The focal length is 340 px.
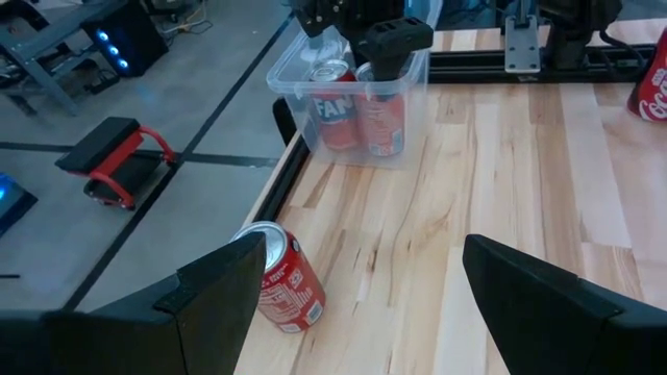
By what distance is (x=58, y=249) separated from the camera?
1.722 metres

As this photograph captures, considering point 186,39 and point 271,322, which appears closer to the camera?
point 271,322

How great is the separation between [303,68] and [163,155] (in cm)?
173.8

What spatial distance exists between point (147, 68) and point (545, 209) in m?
3.475

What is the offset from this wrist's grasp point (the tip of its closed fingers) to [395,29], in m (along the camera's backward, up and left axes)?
(-0.196, 0.166, -0.044)

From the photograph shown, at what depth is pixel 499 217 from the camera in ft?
1.299

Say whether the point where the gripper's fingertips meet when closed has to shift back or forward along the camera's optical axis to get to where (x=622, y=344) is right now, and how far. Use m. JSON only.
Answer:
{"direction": "back", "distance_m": 0.055}

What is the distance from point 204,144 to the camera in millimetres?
2068

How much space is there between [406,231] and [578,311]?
1.149 ft

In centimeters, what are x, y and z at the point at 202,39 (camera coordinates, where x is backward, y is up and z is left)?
(-319.1, 144.2, 127.5)

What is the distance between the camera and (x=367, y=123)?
16.91 inches

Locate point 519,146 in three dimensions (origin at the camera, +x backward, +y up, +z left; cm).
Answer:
(-46.0, 6.0, -25.1)

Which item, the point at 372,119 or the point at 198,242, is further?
the point at 198,242

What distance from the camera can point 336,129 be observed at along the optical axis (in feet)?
1.490

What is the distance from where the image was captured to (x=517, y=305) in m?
0.080

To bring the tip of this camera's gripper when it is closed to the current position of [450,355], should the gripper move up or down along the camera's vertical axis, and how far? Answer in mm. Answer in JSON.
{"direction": "down", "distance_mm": 135}

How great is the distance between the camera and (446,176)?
453 millimetres

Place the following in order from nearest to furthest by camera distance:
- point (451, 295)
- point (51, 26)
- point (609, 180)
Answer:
1. point (451, 295)
2. point (609, 180)
3. point (51, 26)

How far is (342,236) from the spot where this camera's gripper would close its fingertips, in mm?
317

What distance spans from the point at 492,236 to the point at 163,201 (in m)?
1.793

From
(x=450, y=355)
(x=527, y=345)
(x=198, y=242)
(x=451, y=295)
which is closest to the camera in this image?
(x=527, y=345)

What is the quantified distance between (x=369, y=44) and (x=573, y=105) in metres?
0.359

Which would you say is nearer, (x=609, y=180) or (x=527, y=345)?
(x=527, y=345)

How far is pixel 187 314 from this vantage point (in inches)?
2.38

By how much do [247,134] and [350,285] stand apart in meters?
1.803

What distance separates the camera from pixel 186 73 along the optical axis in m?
2.789

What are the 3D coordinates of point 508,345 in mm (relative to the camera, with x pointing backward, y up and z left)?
(-84, -39, -43)
